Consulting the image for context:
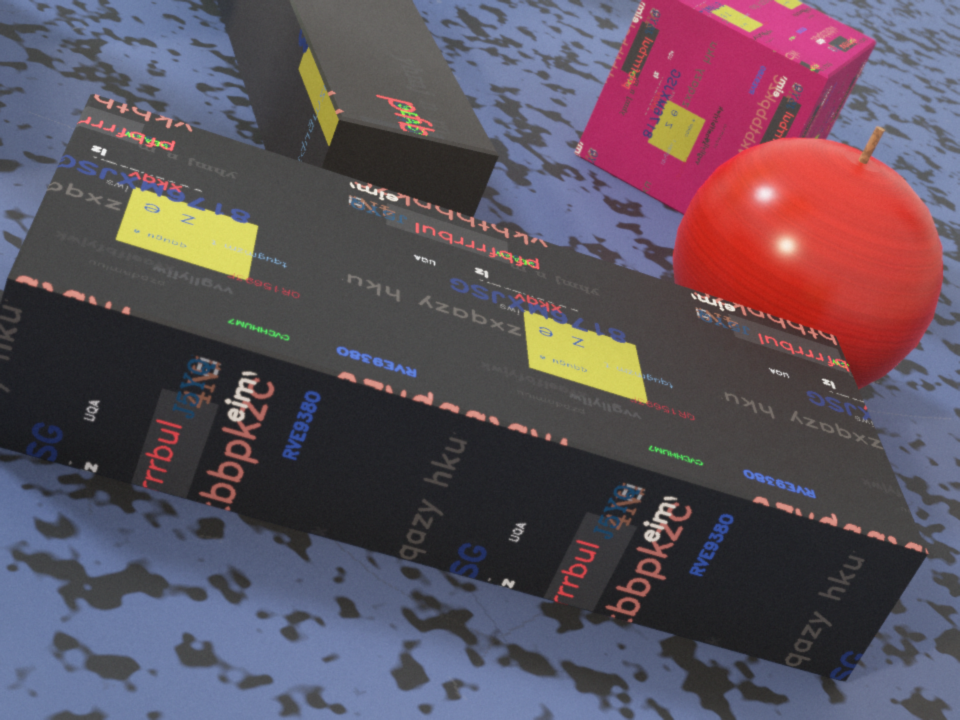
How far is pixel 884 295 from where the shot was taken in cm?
42.3

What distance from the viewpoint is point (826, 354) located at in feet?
1.314

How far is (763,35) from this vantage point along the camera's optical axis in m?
0.525

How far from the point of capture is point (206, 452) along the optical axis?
1.050 feet

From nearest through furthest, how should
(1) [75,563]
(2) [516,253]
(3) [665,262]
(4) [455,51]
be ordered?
1. (1) [75,563]
2. (2) [516,253]
3. (3) [665,262]
4. (4) [455,51]

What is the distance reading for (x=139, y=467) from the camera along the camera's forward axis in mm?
321

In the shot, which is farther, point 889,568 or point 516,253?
point 516,253

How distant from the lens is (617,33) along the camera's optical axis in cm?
69.2

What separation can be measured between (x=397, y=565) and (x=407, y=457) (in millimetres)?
26

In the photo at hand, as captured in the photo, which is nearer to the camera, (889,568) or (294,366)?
(294,366)

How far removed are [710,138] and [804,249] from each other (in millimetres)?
124

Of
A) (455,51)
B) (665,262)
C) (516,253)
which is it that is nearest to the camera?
(516,253)

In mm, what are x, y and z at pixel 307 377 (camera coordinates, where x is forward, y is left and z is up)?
(312, 33, -3)

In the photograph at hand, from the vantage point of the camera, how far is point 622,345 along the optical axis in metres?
0.365

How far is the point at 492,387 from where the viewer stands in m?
0.328

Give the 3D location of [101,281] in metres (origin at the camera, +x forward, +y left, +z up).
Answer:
(0.308, 0.071, 0.015)

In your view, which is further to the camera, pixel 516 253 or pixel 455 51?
pixel 455 51

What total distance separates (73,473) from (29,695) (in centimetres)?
6.1

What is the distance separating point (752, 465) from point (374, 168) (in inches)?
5.47

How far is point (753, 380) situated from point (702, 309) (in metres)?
0.029

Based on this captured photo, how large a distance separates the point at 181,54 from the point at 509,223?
4.55 inches

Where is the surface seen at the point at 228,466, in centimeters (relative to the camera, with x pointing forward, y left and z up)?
(32.2, 4.9, -2.1)

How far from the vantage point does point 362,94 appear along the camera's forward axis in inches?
17.00
